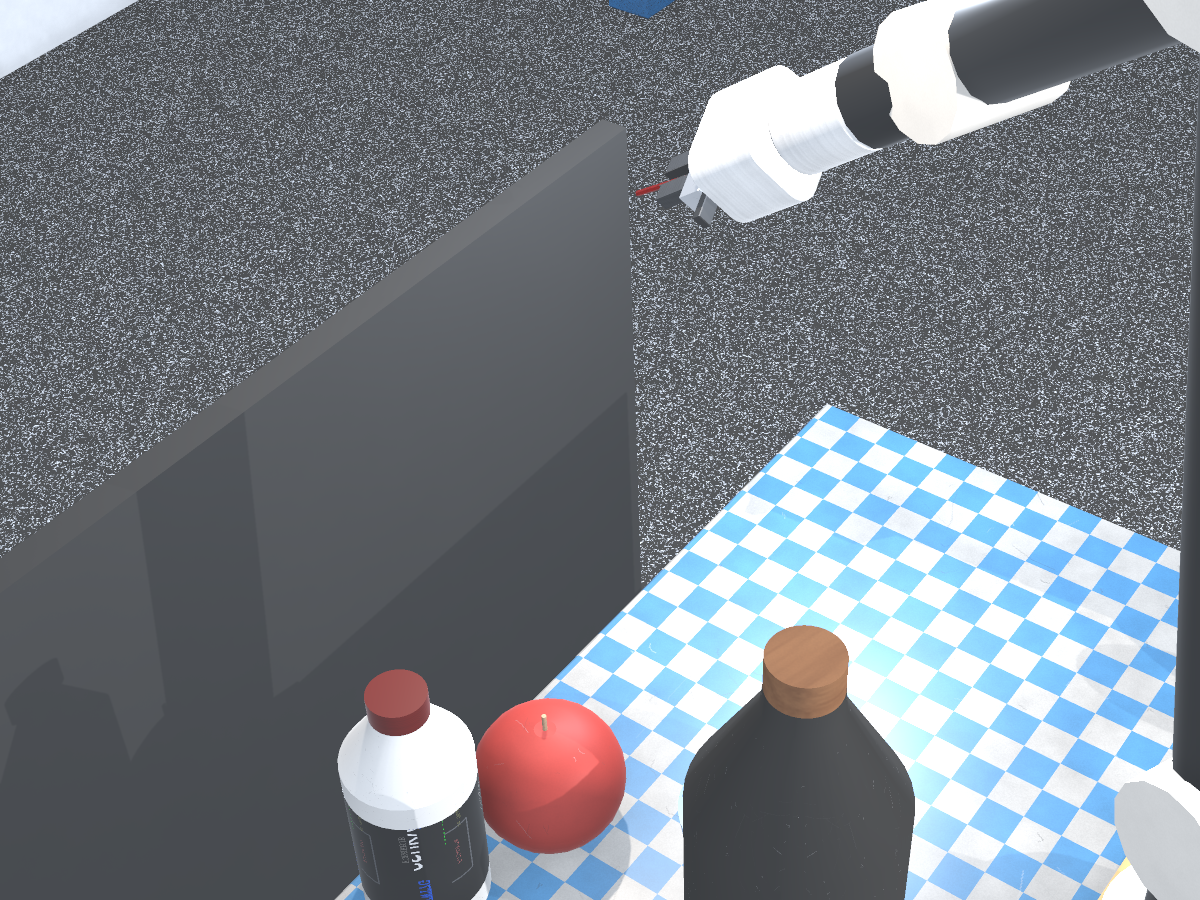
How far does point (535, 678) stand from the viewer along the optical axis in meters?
1.41

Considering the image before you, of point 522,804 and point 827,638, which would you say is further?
point 522,804

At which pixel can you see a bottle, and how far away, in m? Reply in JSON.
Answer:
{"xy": [414, 796], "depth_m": 0.853}

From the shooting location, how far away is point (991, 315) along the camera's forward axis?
2.77 metres

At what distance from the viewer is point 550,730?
0.92 meters

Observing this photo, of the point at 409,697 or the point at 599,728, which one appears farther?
the point at 599,728

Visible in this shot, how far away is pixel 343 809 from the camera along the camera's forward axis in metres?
1.25

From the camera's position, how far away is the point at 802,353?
2.71 meters

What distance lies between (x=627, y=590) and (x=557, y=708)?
1.796 ft

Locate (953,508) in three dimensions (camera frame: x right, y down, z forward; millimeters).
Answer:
(223, 37, 1144)

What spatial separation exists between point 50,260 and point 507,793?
2283mm

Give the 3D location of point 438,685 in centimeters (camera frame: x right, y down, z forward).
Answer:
(-11.5, 16.8, 129.1)

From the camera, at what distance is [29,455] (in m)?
2.60

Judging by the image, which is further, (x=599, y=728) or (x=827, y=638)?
(x=599, y=728)

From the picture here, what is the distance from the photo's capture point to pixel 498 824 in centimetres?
92.6

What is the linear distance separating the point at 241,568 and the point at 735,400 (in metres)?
1.64

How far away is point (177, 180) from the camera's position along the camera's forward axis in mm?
3146

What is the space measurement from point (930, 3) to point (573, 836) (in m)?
0.45
